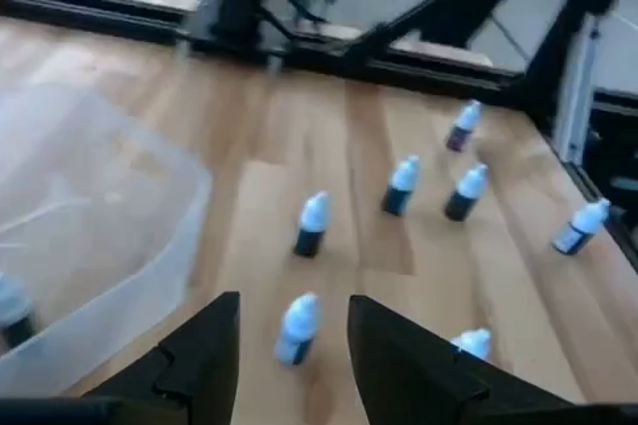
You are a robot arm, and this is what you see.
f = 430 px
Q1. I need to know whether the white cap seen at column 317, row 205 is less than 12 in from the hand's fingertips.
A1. yep

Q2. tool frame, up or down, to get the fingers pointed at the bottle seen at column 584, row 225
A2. down

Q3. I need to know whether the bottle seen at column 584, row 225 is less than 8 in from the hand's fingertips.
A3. nope

